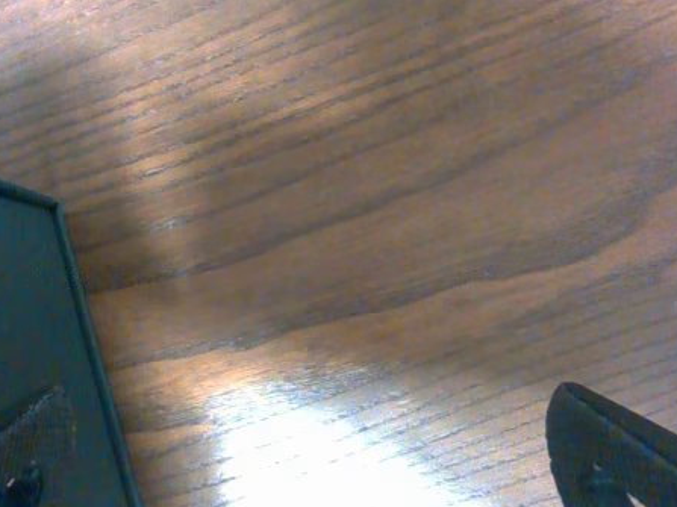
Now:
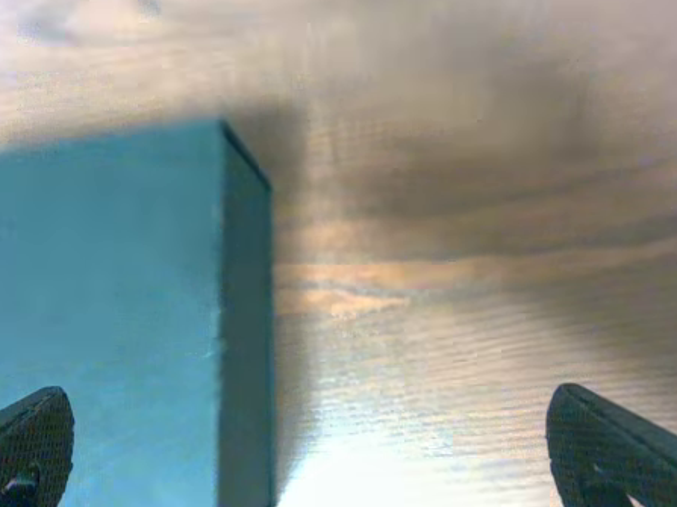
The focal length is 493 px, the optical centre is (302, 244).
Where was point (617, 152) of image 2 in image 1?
[512, 99]
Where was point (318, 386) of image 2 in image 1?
out of view
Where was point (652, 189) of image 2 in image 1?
[577, 158]
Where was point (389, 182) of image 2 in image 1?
[146, 217]
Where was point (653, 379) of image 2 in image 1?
hidden
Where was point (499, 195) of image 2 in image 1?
[331, 211]
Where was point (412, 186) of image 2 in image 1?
[185, 219]
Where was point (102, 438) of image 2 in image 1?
out of view
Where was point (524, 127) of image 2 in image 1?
[356, 79]
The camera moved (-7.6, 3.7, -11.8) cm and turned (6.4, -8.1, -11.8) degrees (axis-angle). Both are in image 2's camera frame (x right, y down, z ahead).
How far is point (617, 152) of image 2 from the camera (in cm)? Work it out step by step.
Match in image 1: (512, 99)
Lens distortion: small
Corrected for the turn = (512, 99) rotated by (-6.4, 8.1, 11.8) degrees = (616, 203)
Parallax in y = 203 - 152 = 51 px
Pixels from centre = 203 - 244 = -41 px
Depth = (focal length * move down - pixels from centre * move ahead) / parallax = (493 * 3.7 - (-41) * (-11.8)) / 51 = (1824.1 - 483.8) / 51 = 1340.3 / 51 = 26.3 cm
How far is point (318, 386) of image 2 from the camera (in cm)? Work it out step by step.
Match in image 1: out of view, so can't triangulate
Estimated depth: about 26.2 cm
